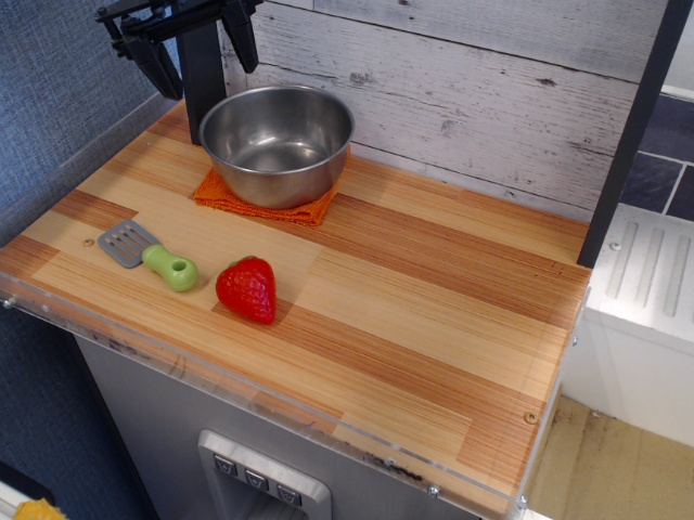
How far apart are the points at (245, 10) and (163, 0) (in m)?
0.052
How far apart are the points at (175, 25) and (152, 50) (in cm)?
2.2
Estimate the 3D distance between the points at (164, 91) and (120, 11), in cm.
5.6
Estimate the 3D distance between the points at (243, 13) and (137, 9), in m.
0.065
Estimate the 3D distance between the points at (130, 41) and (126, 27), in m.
0.011
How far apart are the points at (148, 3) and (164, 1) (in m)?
0.010
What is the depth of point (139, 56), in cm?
42.1
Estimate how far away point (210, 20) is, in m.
0.425
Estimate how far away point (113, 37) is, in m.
0.421
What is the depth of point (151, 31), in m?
0.422
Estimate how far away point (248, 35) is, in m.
0.427
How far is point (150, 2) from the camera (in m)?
0.404
